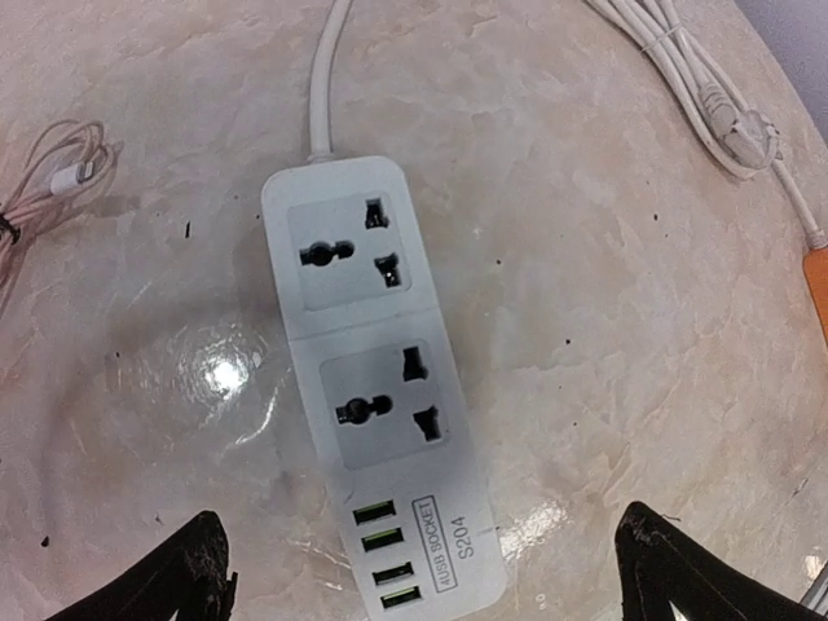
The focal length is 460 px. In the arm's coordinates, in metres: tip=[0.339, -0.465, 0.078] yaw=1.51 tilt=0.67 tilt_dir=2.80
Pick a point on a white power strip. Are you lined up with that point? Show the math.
White power strip: at (383, 401)
Spot straight below the gripper: (392, 500)
Gap right in the image ~ -0.002 m
Gap up in the image ~ 0.031 m
Image right, in the arm's axes = (cos(yaw), sin(yaw)) = (cos(1.51), sin(1.51)) = (0.061, 0.998)
Image up, in the arm's axes = (-sin(yaw), cos(yaw)) = (-0.998, 0.061)
Move = gap right * image right + gap up * image up = -0.002 * (0.061, 0.998) + 0.031 * (-0.998, 0.061) = (-0.031, 0.000) m
Goal = tip + move = (0.339, -0.465) + (-0.031, 0.000) = (0.308, -0.465) m
Distance to move = sqrt((-0.031)**2 + 0.000**2) = 0.031 m
Lined up (within 0.02 m)? 0.031 >= 0.02, so no
